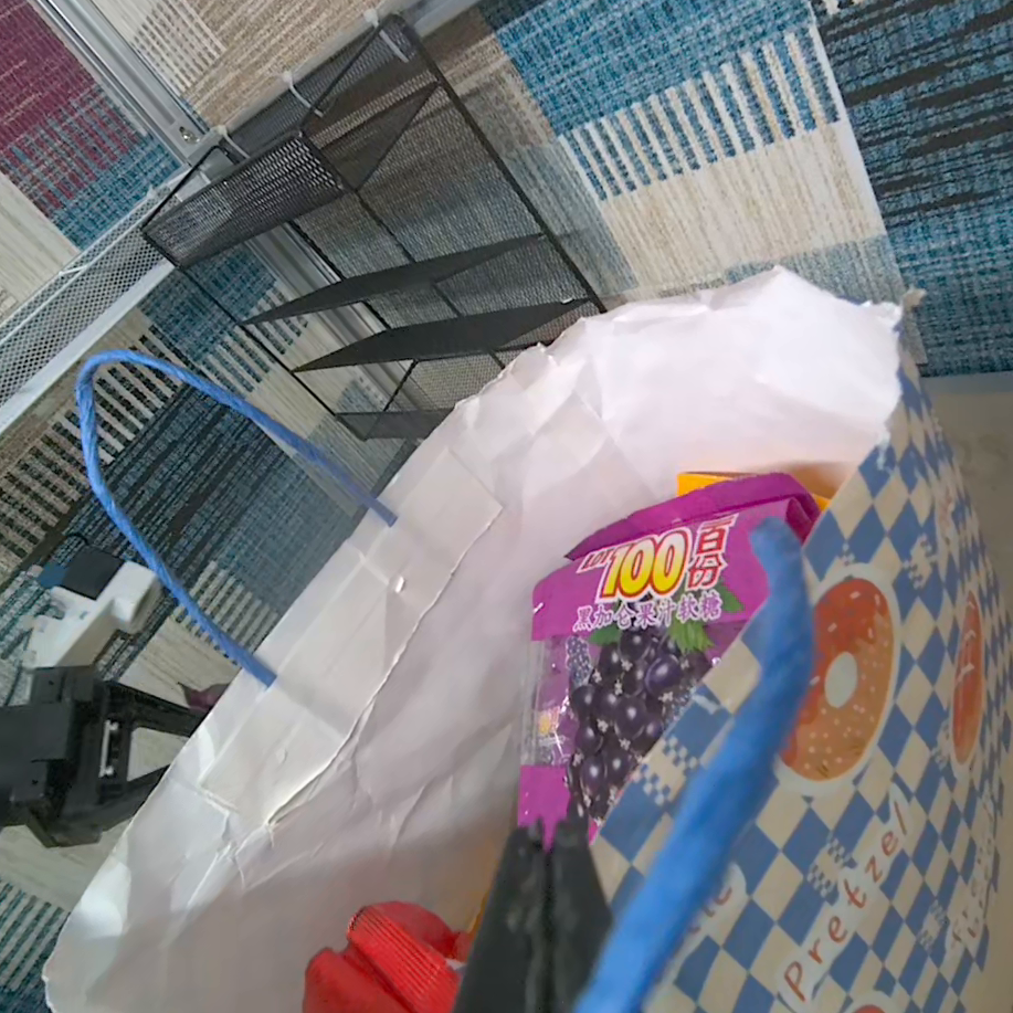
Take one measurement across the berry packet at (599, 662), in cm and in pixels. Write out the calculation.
Actual span ≈ 14.9 cm
Edge pixels: (520, 772), (733, 479)
Apparent span = √((733 - 520)² + (772 - 479)²) = 362 px
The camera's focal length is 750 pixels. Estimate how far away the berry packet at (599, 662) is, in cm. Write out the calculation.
Distance = focal length × actual span / apparent span = 750 × 14.9 / 362 = 30.9 cm
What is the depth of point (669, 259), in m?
0.63
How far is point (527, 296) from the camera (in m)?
0.71
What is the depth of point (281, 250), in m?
0.86
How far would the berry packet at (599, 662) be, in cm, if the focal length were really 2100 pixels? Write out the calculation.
Distance = focal length × actual span / apparent span = 2100 × 14.9 / 362 = 86.4 cm
